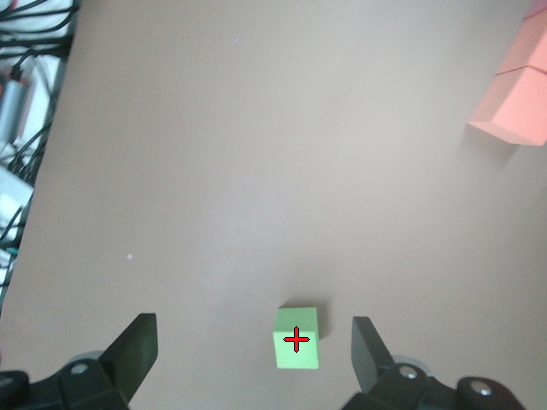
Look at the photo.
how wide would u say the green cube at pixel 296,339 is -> 6.2 centimeters
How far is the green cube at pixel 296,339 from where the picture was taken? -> 45.3 centimeters
